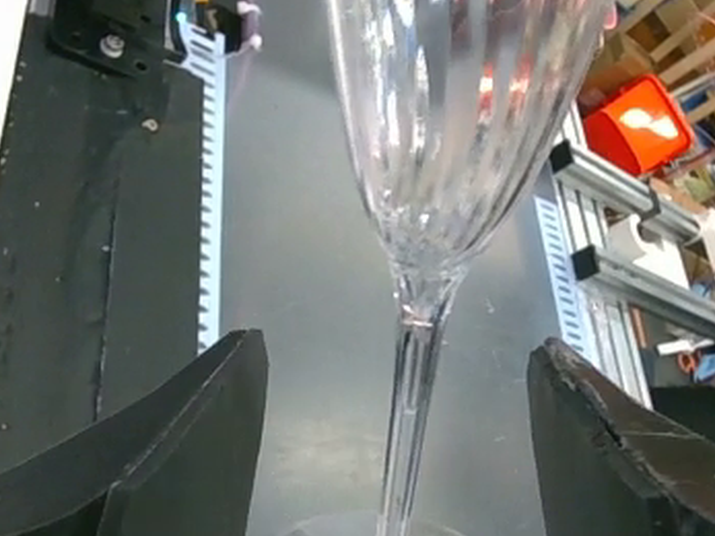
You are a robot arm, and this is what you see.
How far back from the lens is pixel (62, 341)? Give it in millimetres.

Approx. 390 millimetres

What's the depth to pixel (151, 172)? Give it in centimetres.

Approx. 46.8 centimetres

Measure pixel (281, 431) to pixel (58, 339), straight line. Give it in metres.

Approx. 0.132 metres

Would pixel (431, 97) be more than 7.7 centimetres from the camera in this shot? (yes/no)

Yes

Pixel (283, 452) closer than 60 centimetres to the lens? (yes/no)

Yes

